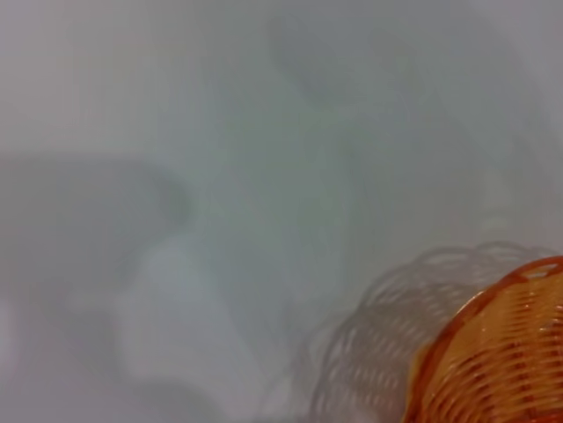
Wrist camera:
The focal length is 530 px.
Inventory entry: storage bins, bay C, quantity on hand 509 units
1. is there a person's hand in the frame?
No, no hand visible.
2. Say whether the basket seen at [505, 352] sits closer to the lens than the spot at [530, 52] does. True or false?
True.
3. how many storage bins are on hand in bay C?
There are 509 units on hand in bay C.
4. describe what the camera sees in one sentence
A woven orange-brown basket is partly in view at the lower right on a plain pale grey surface, with soft shadows across it.
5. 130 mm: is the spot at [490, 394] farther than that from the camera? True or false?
True.
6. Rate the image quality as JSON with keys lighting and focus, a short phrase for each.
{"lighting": "dim and soft, with blurry shadows", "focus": "somewhat soft"}
